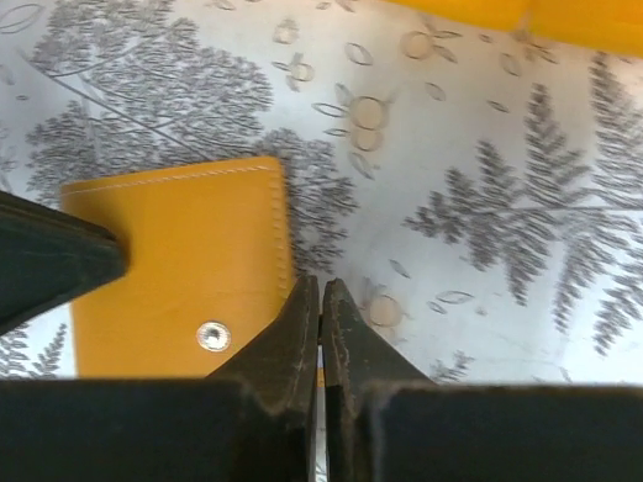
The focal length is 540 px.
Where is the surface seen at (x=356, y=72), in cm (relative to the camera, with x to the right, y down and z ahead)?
(1.0, -5.1, 15.9)

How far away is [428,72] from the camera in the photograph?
154 mm

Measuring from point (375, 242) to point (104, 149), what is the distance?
99mm

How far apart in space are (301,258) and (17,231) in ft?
0.260

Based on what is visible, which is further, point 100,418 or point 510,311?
point 510,311

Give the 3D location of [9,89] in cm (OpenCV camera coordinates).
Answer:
(-11.3, -5.5, 19.1)

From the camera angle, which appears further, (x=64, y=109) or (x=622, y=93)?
(x=64, y=109)

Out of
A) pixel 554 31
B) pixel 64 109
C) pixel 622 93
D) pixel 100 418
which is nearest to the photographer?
pixel 100 418

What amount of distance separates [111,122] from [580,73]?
0.484 feet

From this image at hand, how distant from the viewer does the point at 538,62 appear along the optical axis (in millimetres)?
146

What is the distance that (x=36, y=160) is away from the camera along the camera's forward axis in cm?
19.0

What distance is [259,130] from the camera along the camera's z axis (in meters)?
0.168

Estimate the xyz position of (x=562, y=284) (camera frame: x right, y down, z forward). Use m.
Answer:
(0.068, 0.012, 0.149)

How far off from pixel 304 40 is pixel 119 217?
8.0 cm

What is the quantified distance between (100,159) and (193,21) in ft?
0.186

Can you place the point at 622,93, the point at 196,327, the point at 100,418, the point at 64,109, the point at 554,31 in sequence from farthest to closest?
the point at 64,109 → the point at 196,327 → the point at 622,93 → the point at 554,31 → the point at 100,418

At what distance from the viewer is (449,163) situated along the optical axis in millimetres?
154

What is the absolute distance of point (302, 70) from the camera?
0.535 ft

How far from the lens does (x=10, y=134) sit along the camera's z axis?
0.192m

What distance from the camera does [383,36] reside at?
156mm

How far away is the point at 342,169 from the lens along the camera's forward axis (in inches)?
6.40
